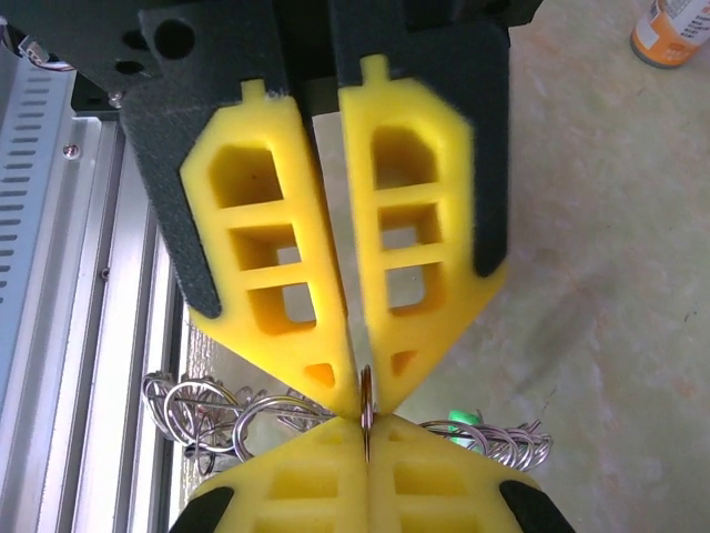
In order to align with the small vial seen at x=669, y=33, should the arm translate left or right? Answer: Right
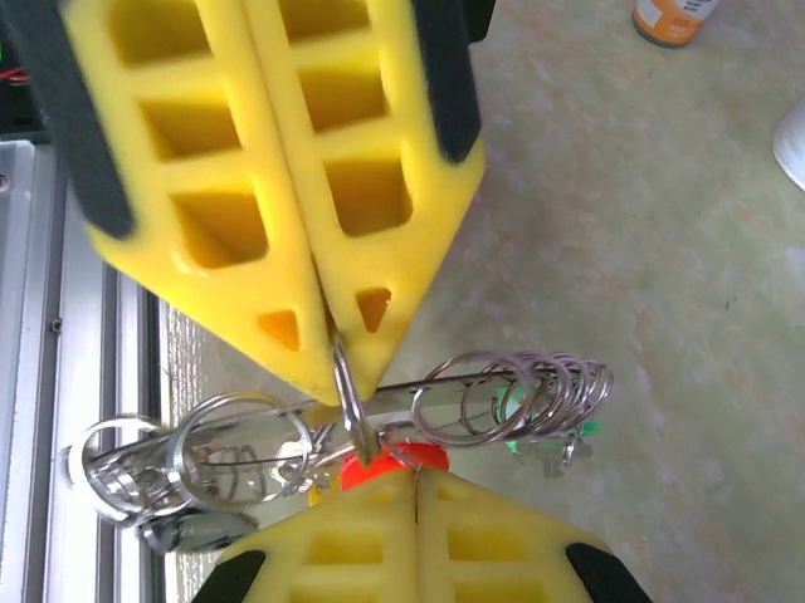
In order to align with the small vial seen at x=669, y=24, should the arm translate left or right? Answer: Right
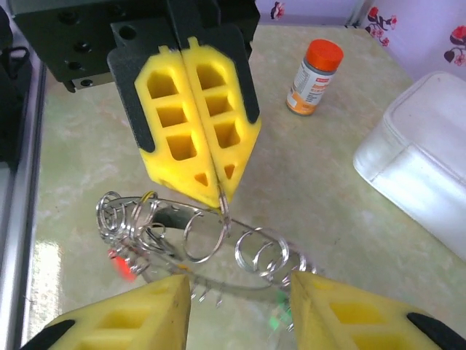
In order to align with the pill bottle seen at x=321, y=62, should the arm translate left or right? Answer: Right
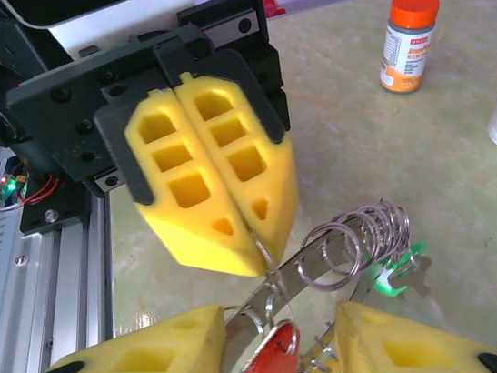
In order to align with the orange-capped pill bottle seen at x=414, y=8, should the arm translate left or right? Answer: Right
